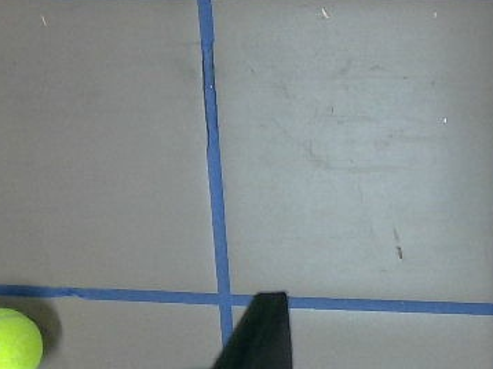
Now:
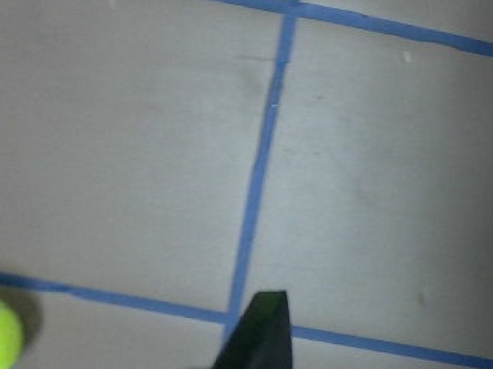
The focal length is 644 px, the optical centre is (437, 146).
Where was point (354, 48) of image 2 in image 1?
[272, 15]
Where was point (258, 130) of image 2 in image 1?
[202, 114]
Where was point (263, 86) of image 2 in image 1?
[196, 70]
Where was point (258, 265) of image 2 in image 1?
[235, 243]
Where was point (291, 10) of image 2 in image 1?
out of view
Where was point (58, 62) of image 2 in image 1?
[12, 85]
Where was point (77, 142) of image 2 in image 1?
[47, 156]
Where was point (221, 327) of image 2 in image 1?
[217, 309]
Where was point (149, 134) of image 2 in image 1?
[107, 136]
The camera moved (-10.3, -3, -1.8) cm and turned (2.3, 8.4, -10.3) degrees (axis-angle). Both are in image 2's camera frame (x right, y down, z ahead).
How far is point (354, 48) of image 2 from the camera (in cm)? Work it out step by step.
In image 1: (272, 15)
Lens distortion: small
With the camera's turn undone = (272, 15) rotated by (-2.3, -8.4, 10.3) degrees = (195, -1)
Parallax in x = 195 − 354 = -159 px
Pixels from centre = 195 − 437 = -242 px
Depth = (focal length × move right − pixels from centre × move ahead) ÷ parallax = (644 × (-10.3) − (-242) × (-1.8)) ÷ (-159) = (-6633.2 − 435.6) ÷ (-159) = -7068.8 ÷ (-159) = 44.5 cm
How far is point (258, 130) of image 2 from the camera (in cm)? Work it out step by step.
In image 1: (202, 114)
Lens distortion: small
With the camera's turn undone = (202, 114) rotated by (-2.3, -8.4, 10.3) degrees = (97, 85)
Parallax in x = 97 − 258 = -161 px
Pixels from centre = 97 − 437 = -340 px
Depth = (focal length × move right − pixels from centre × move ahead) ÷ parallax = (644 × (-10.3) − (-340) × (-1.8)) ÷ (-161) = (-6633.2 − 612) ÷ (-161) = -7245.2 ÷ (-161) = 45.0 cm
